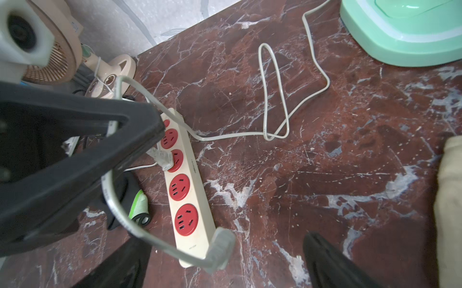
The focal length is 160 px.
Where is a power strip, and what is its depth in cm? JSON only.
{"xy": [193, 223], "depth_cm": 20.7}
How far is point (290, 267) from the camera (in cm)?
17.5
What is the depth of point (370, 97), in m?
0.20
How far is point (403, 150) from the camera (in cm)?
17.2
